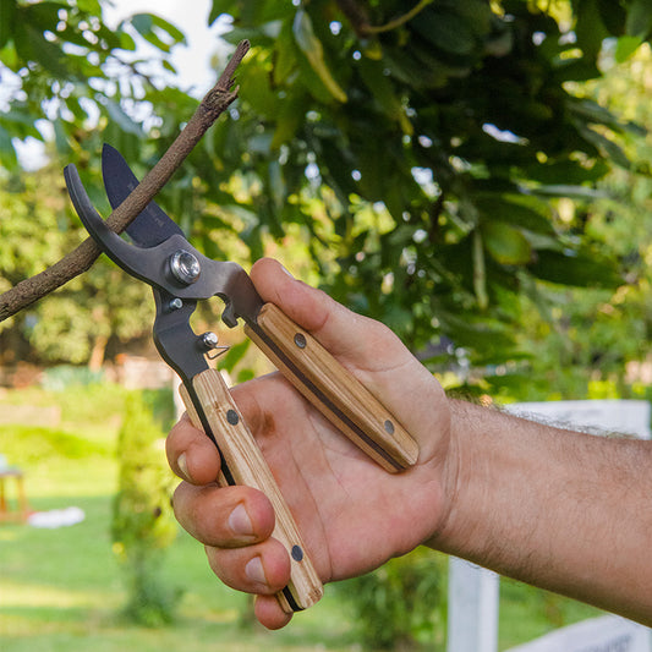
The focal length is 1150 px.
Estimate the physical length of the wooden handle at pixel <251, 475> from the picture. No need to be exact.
approx. 0.10 m

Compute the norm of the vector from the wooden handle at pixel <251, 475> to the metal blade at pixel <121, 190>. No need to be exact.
approx. 0.12 m

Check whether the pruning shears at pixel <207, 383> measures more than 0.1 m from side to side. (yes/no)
no

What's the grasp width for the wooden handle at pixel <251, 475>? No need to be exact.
approx. 0.02 m

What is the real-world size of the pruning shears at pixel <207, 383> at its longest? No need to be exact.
approx. 0.20 m

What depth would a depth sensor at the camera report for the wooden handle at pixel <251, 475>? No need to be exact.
approx. 0.45 m

